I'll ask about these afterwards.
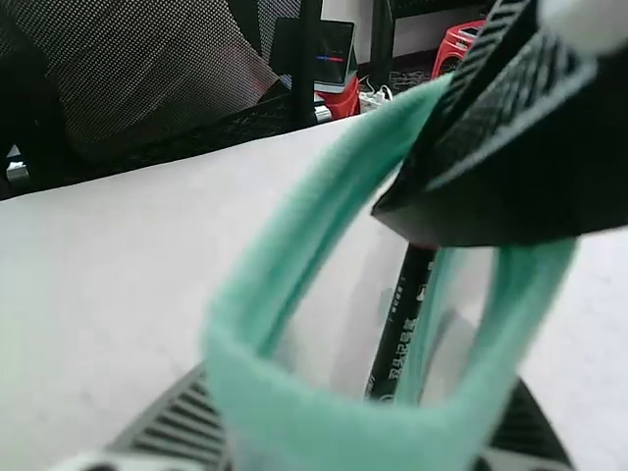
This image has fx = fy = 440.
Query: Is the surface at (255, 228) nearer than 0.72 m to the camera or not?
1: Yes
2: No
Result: 1: Yes
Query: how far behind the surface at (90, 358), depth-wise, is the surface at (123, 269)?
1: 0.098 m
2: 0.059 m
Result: 2: 0.059 m
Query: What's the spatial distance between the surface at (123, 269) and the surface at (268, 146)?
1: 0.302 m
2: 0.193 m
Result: 2: 0.193 m
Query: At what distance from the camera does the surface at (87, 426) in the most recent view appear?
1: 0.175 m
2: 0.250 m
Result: 2: 0.250 m
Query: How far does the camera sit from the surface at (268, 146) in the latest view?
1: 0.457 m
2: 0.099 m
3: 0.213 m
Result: 1: 0.457 m
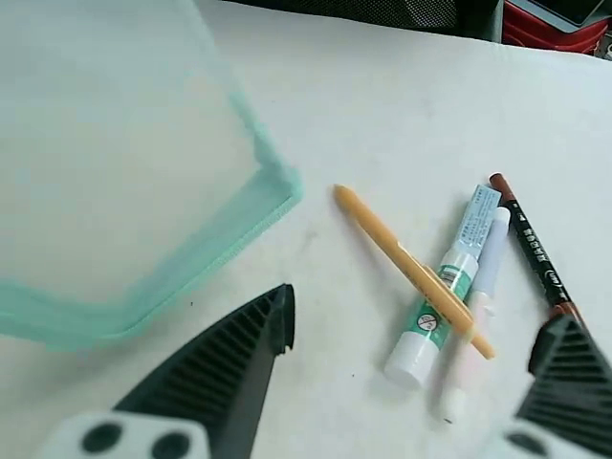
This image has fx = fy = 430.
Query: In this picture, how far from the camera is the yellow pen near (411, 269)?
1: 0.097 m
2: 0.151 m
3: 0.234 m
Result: 3: 0.234 m
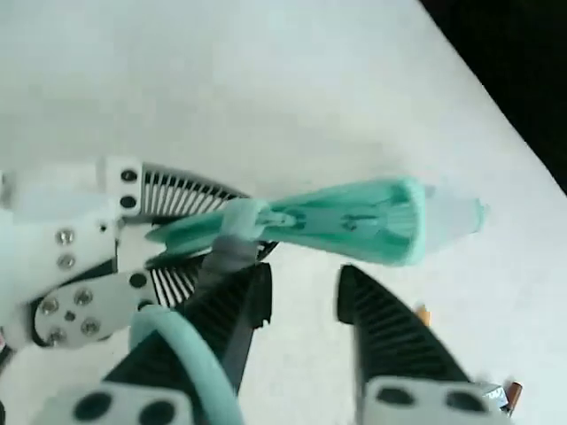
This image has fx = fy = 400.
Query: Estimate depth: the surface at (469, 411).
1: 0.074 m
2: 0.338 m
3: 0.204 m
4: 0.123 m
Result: 1: 0.074 m
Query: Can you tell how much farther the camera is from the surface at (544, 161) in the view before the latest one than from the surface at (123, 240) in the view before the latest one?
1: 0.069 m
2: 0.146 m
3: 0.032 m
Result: 1: 0.069 m
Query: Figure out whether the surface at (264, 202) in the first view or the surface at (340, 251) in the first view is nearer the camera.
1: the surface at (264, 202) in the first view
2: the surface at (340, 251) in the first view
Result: 2: the surface at (340, 251) in the first view
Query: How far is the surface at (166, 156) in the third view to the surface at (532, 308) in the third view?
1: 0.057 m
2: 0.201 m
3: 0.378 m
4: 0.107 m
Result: 3: 0.378 m
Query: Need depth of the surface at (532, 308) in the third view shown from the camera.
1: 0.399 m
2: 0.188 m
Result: 1: 0.399 m
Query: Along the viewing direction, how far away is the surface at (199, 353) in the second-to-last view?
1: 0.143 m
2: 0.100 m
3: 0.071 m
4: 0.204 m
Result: 2: 0.100 m
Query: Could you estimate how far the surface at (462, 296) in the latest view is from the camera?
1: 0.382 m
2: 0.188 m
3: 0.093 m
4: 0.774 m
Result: 1: 0.382 m
